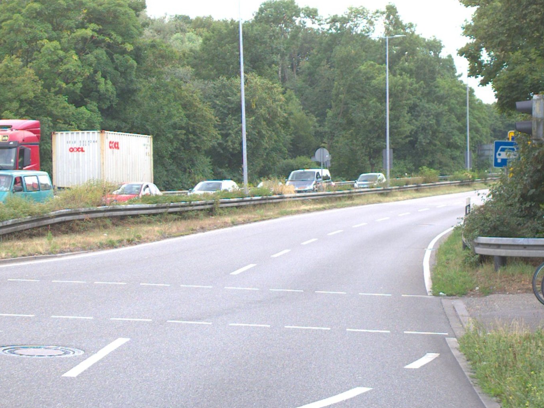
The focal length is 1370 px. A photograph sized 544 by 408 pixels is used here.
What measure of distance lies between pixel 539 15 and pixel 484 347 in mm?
11485

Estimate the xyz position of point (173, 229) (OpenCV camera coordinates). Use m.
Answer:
(-2.75, 0.71, 37.88)

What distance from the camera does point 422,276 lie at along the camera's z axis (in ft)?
85.4

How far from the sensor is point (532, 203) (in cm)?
2720

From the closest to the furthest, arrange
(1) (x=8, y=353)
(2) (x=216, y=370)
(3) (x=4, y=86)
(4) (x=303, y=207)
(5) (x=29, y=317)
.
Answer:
1. (2) (x=216, y=370)
2. (1) (x=8, y=353)
3. (5) (x=29, y=317)
4. (4) (x=303, y=207)
5. (3) (x=4, y=86)

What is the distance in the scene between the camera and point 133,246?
32248mm

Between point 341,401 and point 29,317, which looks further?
point 29,317

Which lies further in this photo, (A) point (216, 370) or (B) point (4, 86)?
(B) point (4, 86)

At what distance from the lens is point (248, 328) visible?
51.8 feet

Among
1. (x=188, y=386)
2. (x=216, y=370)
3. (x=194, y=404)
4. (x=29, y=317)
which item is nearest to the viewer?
(x=194, y=404)

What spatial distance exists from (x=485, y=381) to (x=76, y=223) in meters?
25.6

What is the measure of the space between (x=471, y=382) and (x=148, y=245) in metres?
21.5

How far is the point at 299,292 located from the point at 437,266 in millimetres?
8485

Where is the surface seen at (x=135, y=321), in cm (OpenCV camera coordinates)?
(-160, 137, 1595)

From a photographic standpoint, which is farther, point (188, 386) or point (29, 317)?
point (29, 317)

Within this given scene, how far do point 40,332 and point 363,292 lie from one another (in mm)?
8013

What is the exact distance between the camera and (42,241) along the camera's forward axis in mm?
32348

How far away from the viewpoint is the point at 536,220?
2459 centimetres

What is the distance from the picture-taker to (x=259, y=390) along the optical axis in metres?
10.8

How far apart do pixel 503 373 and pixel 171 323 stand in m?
5.66

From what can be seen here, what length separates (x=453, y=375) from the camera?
40.1ft

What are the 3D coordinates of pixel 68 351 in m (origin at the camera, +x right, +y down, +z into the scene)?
(-1.93, 1.40, 12.93)

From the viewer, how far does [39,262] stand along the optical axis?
25.7 m
